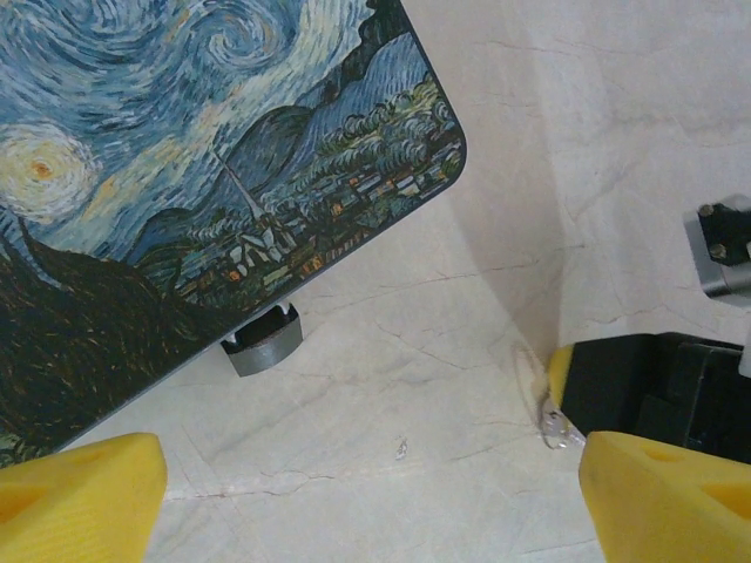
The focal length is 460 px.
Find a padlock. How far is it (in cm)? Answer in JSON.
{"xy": [261, 343], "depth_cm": 17.7}
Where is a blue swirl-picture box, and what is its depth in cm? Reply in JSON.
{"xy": [176, 176], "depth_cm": 12.1}
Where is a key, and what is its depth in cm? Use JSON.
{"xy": [554, 422], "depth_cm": 27.6}
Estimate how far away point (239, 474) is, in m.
0.207
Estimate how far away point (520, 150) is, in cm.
25.4
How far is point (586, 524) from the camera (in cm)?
29.1
